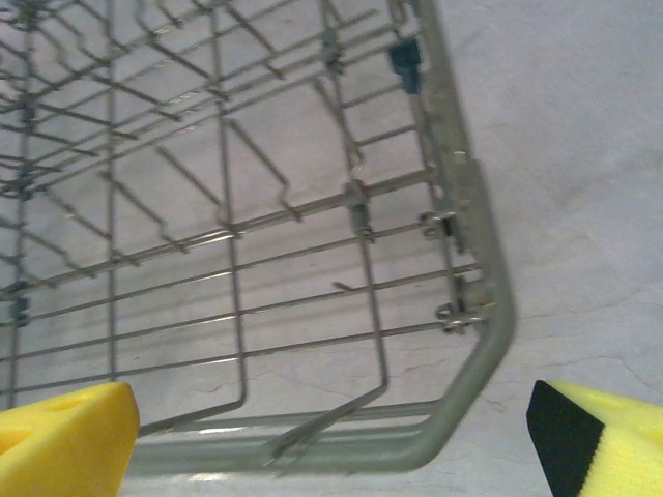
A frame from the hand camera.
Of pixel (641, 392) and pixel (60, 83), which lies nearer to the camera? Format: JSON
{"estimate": "pixel (641, 392)"}
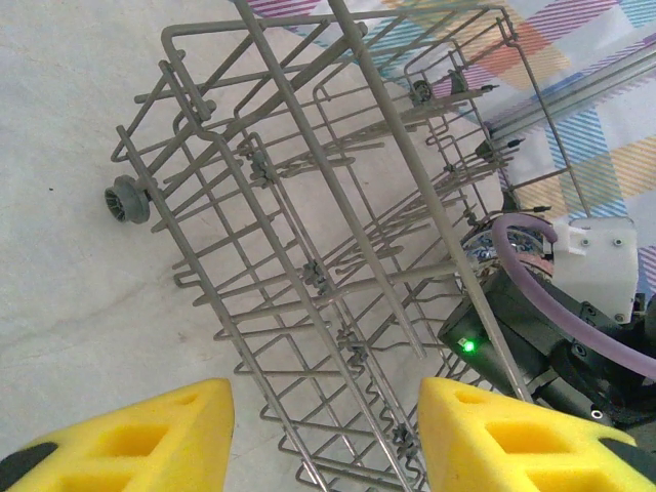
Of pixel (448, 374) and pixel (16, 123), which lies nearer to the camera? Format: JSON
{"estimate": "pixel (16, 123)"}
